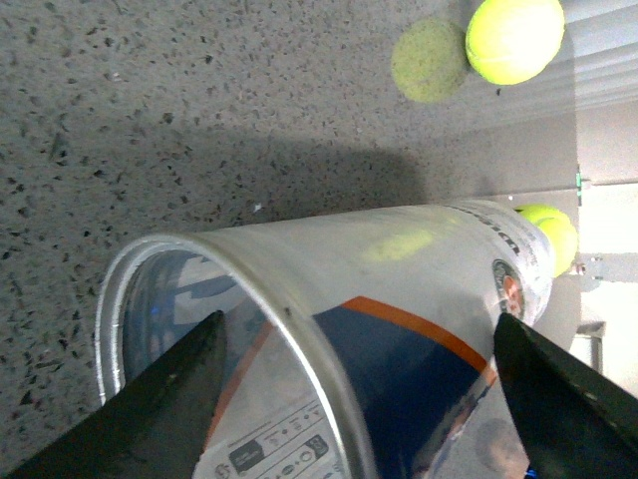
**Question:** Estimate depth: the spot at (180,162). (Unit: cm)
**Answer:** Roughly 11 centimeters from the viewpoint.

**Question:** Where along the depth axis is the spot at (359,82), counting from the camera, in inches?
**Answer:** That's 7 inches.

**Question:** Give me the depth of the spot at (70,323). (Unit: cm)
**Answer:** Estimated at 9 centimeters.

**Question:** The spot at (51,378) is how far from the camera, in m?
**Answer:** 0.09 meters.

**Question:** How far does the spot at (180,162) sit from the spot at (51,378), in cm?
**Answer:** I get 6 centimeters.

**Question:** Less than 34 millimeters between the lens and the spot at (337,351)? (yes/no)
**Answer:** No.

